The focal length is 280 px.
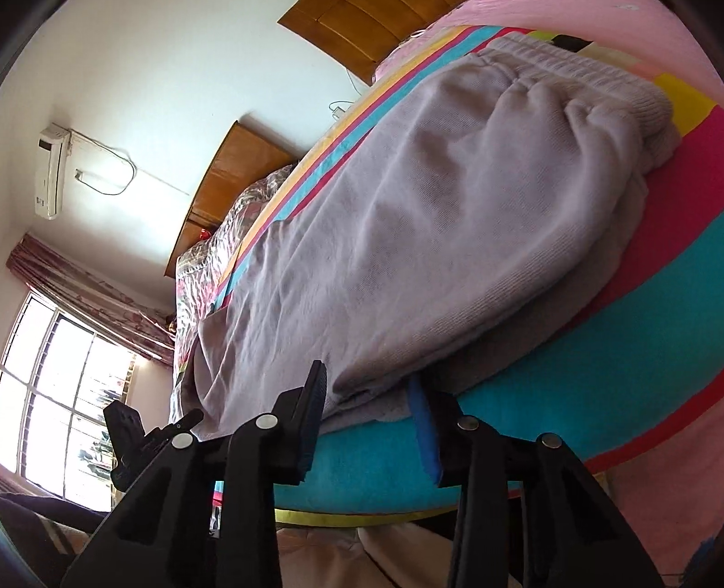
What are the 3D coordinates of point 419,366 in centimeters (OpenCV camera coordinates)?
(2.2, 2.8, 10.5)

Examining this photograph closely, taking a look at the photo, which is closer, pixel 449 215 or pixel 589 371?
pixel 589 371

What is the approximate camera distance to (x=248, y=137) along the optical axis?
4.439 feet

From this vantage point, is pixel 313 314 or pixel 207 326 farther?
pixel 207 326

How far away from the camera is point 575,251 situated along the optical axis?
0.073 meters

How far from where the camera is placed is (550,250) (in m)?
0.079

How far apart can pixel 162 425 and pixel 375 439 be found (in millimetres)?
2515

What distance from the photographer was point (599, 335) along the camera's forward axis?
7.1cm

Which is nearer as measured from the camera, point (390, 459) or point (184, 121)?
point (390, 459)

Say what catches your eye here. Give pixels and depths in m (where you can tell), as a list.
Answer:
- pants (430, 226): 0.133 m
- wall air conditioner (52, 171)
- window (55, 391)

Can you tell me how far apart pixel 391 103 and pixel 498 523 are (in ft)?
1.288

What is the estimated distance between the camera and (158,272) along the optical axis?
2074 millimetres

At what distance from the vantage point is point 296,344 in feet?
0.644

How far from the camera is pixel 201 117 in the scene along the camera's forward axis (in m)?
1.218

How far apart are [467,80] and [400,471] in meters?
0.239

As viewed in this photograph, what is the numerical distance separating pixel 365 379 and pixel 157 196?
2172mm

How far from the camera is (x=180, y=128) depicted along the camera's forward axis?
1.234 meters

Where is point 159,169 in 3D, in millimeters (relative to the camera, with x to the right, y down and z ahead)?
(-1354, -845, 1395)
